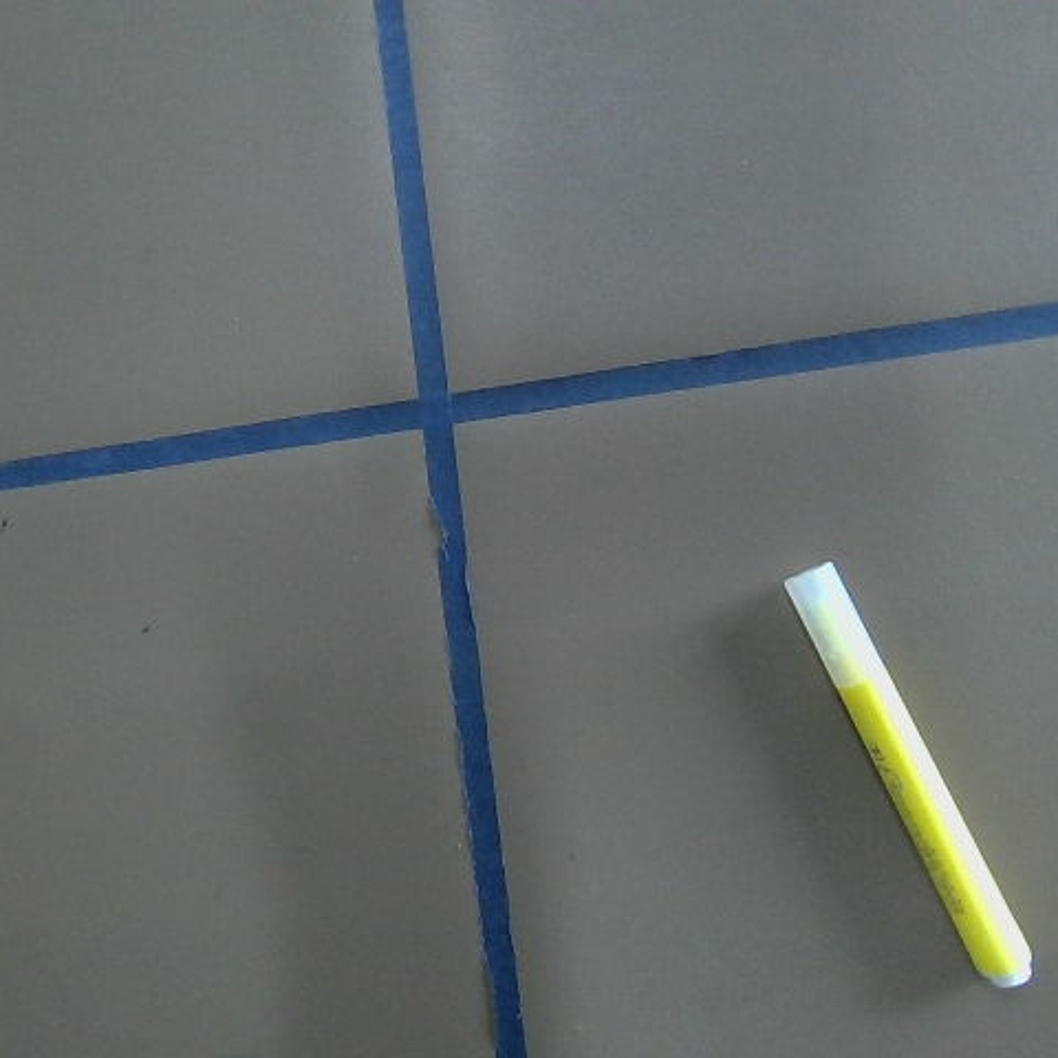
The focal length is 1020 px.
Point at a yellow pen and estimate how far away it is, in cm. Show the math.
Position in the image: (968, 891)
Opposite edges: (809, 571), (1015, 983)
Size in the image = sqrt((1015 - 809)^2 + (983 - 571)^2) = 461 px
Actual size ≈ 13.2 cm
Distance = focal length * actual size / size in the image = 1020 * 13.2 / 461 = 29.2 cm
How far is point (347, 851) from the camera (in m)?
0.34
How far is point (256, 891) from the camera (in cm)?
34.1
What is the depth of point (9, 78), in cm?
36.6
